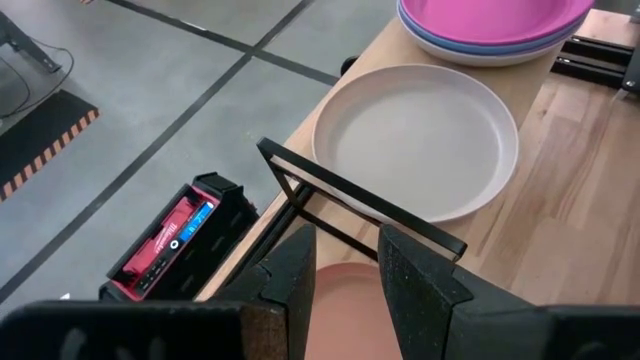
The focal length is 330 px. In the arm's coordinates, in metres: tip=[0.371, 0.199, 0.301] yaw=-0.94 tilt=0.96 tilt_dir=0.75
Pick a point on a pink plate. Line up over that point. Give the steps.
Pink plate: at (472, 21)
Going straight down, the gripper lands at: (378, 352)
Offset right in the picture: about 0.142 m
Offset up in the picture: about 0.308 m
Picture right, in the arm's axes = (cos(yaw), sin(yaw)) = (cos(-0.94), sin(-0.94)) = (0.590, -0.808)
Picture up, in the arm's axes = (-sin(yaw), cos(yaw)) = (0.808, 0.590)
Move = offset right * picture right + offset up * picture up = 0.142 * (0.590, -0.808) + 0.308 * (0.808, 0.590) = (0.333, 0.067) m
New position = tip + move = (0.371, 0.199) + (0.333, 0.067) = (0.704, 0.266) m
Length of the move = sqrt(0.333^2 + 0.067^2) = 0.340 m
Lined up before moving (within 0.02 m)? 0.340 >= 0.02, so no
